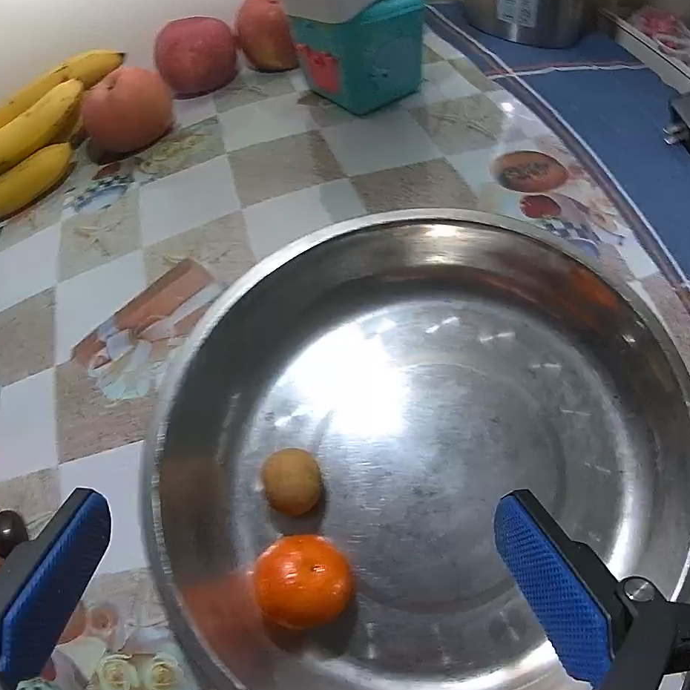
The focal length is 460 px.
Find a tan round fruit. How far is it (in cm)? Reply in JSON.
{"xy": [291, 473], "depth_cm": 17.2}
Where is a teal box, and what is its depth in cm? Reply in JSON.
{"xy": [365, 61], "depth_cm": 24.7}
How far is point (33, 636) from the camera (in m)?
0.062
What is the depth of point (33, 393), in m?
0.239
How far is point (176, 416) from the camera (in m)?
0.183
